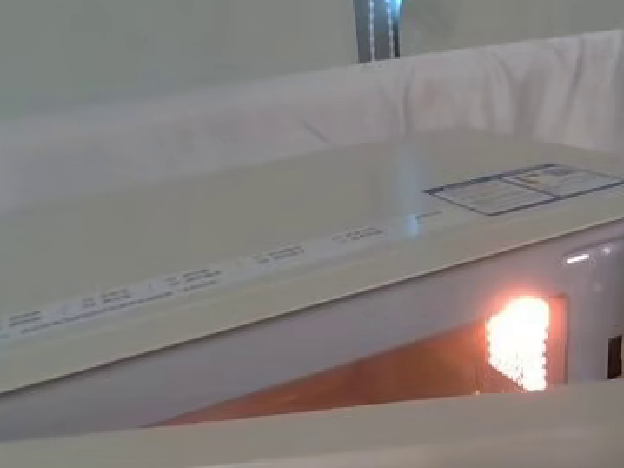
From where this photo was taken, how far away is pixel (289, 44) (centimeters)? 84 cm
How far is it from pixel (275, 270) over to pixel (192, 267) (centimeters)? 4 cm
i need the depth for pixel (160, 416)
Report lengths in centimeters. 24 cm
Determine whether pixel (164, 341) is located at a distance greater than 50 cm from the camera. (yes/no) no
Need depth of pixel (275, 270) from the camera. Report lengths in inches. 11 in
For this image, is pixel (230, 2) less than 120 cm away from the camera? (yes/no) yes
